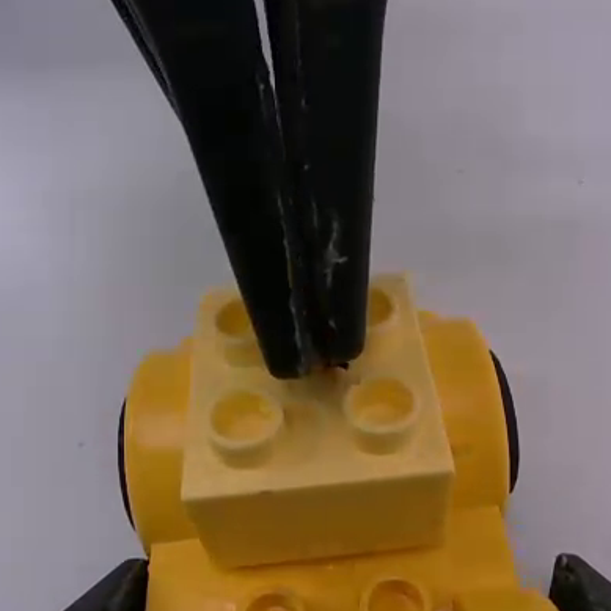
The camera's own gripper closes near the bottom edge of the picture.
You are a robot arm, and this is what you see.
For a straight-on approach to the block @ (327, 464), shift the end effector 4 millimeters to the left and 29 millimeters up.
